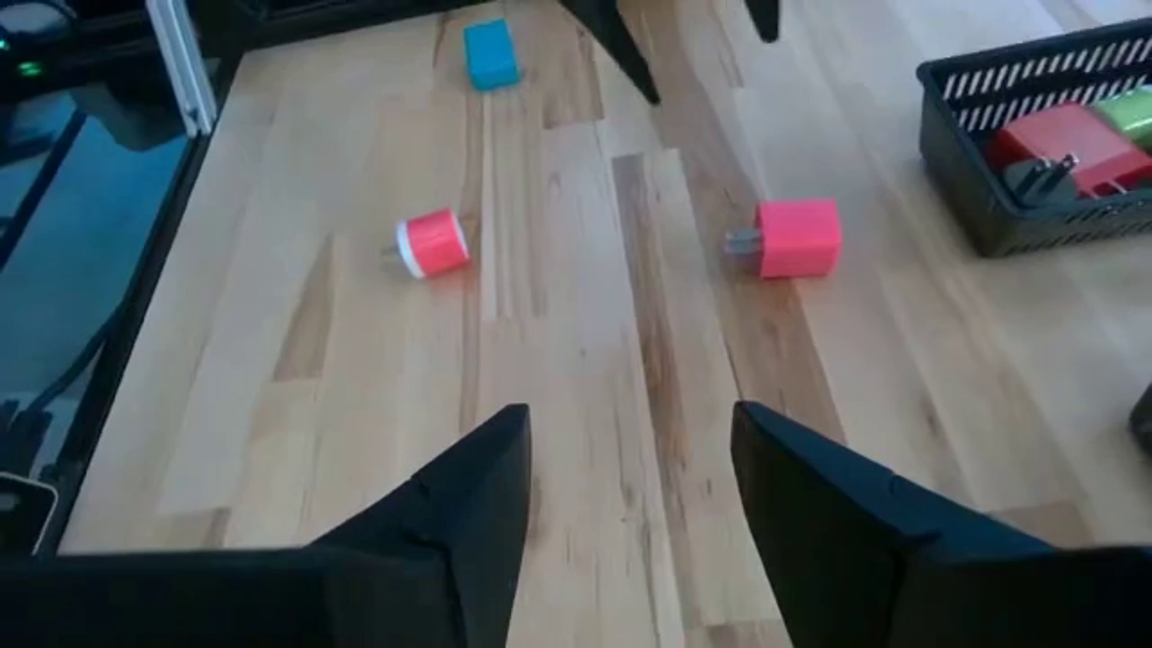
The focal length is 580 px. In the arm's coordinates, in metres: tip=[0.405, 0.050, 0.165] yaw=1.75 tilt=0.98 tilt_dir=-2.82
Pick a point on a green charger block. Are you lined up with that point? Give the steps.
Green charger block: at (1125, 108)
Spot straight below the gripper: (693, 595)
Offset right in the picture ≈ 0.252 m
Offset up in the picture ≈ 0.227 m
Picture right, in the arm's axes = (cos(yaw), sin(yaw)) = (cos(1.75), sin(1.75)) = (-0.178, 0.984)
Picture up, in the arm's axes = (-sin(yaw), cos(yaw)) = (-0.984, -0.178)
Move = offset right × picture right + offset up × picture up = 0.252 × (-0.178, 0.984) + 0.227 × (-0.984, -0.178) = (-0.268, 0.208) m
Goal = tip + move = (0.405, 0.050) + (-0.268, 0.208) = (0.137, 0.258) m
Distance to move = √((-0.268)² + 0.208²) = 0.339 m
Lined up (within 0.02 m)? 0.339 ≥ 0.02, so no
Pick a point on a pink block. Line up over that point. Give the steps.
Pink block: at (798, 224)
Spot straight below the gripper: (693, 595)
Offset right in the picture ≈ 0.072 m
Offset up in the picture ≈ 0.167 m
Picture right, in the arm's axes = (cos(yaw), sin(yaw)) = (cos(1.75), sin(1.75)) = (-0.178, 0.984)
Picture up, in the arm's axes = (-sin(yaw), cos(yaw)) = (-0.984, -0.178)
Move = offset right × picture right + offset up × picture up = 0.072 × (-0.178, 0.984) + 0.167 × (-0.984, -0.178) = (-0.177, 0.041) m
Goal = tip + move = (0.405, 0.050) + (-0.177, 0.041) = (0.228, 0.091) m
Distance to move = √((-0.177)² + 0.041²) = 0.182 m
Lined up before the move (within 0.02 m)? 0.182 ≥ 0.02, so no
